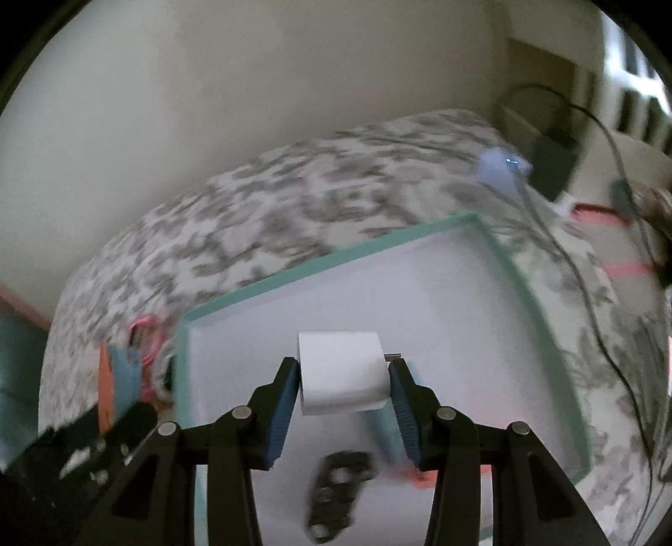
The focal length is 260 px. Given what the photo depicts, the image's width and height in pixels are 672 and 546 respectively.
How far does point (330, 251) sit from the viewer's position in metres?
0.249

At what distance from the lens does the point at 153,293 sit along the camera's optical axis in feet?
0.975

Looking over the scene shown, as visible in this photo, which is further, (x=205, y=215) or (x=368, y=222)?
(x=205, y=215)

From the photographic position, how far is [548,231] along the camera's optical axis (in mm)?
198

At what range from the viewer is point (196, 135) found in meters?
0.361

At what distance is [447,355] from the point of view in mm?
175

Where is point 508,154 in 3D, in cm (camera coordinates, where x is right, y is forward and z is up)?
(19.7, 22.1, 16.6)

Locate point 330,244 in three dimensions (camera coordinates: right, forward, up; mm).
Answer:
(-10, 254, 51)

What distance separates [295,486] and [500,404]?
16.2 cm

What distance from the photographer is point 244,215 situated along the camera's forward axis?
0.312 metres

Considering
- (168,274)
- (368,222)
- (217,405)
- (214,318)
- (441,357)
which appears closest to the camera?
(441,357)

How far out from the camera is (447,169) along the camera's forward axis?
0.268 metres

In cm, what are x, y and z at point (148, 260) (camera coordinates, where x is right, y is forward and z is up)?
(-32.3, 34.3, 5.9)

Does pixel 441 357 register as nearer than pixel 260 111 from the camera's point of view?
Yes

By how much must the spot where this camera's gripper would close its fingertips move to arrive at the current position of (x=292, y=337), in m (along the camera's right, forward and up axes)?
(-0.041, 0.084, 0.002)

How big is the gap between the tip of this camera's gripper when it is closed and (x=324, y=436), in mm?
78

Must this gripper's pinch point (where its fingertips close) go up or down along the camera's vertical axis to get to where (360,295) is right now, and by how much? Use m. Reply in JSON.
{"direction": "up", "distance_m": 0.037}

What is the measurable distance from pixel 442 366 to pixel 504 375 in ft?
0.162

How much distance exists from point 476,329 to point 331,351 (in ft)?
0.408

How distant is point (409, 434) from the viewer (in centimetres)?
7.8

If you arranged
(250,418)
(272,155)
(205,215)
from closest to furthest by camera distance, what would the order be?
1. (250,418)
2. (205,215)
3. (272,155)

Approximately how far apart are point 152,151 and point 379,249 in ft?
1.650

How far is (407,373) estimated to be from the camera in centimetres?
10.1

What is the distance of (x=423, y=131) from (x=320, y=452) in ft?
1.380

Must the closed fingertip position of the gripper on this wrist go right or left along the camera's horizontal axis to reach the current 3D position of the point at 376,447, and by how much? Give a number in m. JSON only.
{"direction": "right", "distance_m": 0.024}

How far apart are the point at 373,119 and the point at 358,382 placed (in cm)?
46.2

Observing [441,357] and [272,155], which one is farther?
[272,155]
